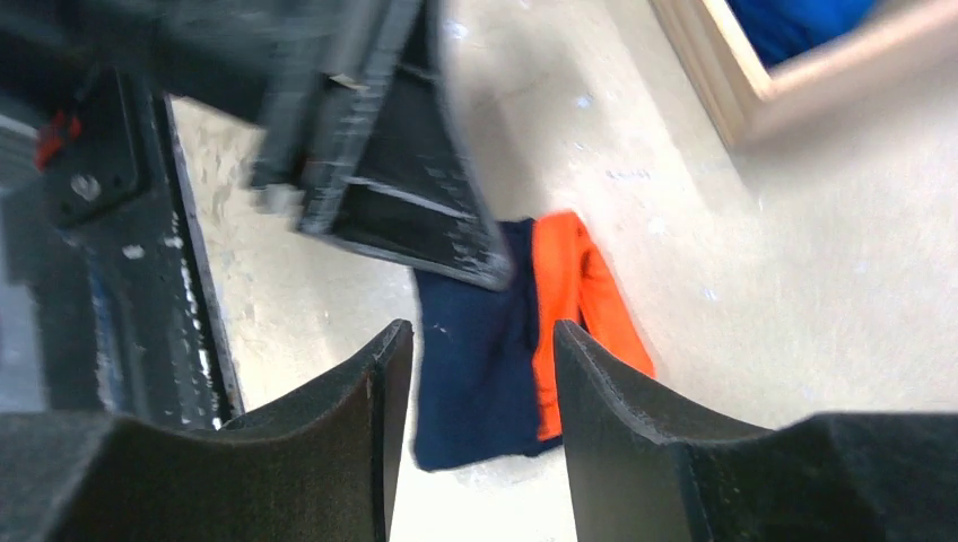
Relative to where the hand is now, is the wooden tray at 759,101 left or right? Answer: Right.
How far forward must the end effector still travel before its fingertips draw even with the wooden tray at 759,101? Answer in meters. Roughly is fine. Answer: 0.08 m.
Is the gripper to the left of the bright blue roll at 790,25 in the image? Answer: Yes.
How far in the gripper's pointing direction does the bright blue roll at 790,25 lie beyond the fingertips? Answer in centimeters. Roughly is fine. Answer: 10 cm.
